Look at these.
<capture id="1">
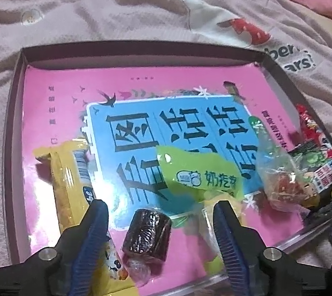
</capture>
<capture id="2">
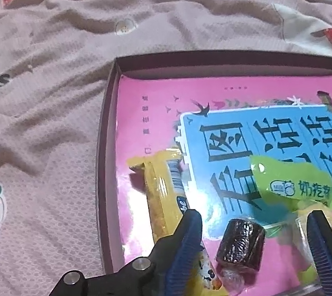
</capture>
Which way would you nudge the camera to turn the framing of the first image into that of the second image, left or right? left
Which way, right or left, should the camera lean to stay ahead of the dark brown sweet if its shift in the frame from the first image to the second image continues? right
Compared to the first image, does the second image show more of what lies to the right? no
